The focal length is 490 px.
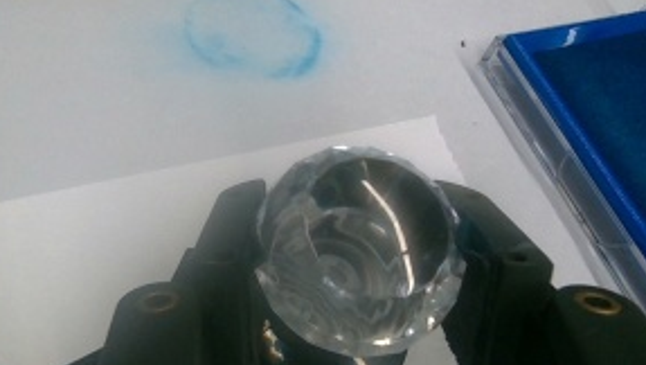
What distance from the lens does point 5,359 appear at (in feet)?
0.360

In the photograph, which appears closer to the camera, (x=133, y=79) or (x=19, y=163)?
(x=19, y=163)

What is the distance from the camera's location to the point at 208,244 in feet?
0.265

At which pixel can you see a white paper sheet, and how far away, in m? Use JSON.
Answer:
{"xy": [79, 253], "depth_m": 0.126}

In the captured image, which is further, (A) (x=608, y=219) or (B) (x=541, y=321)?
(A) (x=608, y=219)

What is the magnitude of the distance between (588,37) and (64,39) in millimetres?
191

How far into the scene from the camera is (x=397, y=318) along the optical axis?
0.081 metres

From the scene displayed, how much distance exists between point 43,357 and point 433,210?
0.318 ft

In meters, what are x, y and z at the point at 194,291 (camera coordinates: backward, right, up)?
(-0.073, -0.020, -0.017)

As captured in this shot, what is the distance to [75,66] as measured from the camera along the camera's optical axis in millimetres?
153

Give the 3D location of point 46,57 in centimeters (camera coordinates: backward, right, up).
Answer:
(-15.2, -8.7, 3.9)

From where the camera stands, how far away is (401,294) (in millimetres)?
81

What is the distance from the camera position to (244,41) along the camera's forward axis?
17.4 centimetres

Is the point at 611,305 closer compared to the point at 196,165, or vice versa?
the point at 611,305

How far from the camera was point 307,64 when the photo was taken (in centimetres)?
17.5

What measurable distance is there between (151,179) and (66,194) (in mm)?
23

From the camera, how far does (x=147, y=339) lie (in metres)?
0.062

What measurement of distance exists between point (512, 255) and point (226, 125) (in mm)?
103

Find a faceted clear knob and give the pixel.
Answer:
[361,248]
